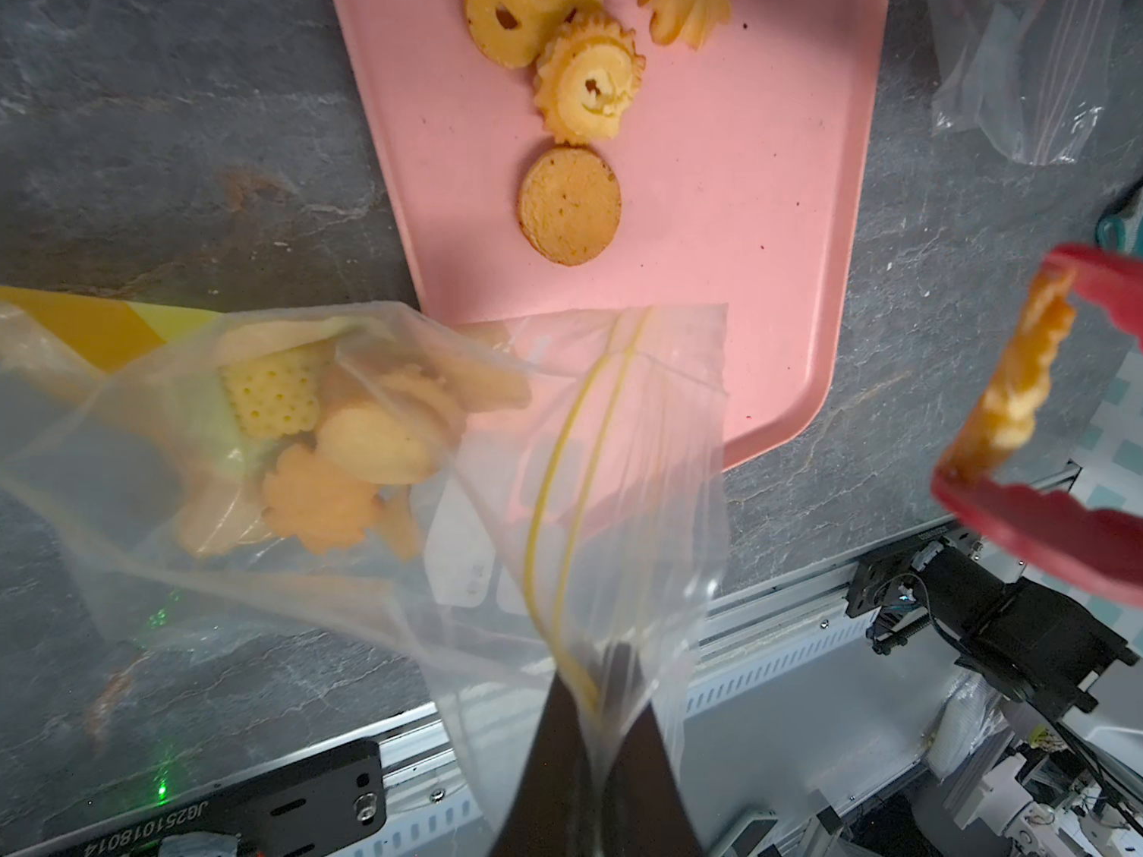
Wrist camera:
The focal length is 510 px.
[INFO] farther of the bag seen at (378, 475) and the pink tray seen at (737, 152): The pink tray.
[INFO] the cracker seen at (570, 203) camera distance: 7.8 inches.
[INFO] Euclidean distance the bag seen at (378, 475) to the pink tray seen at (737, 152): 7.7 inches.
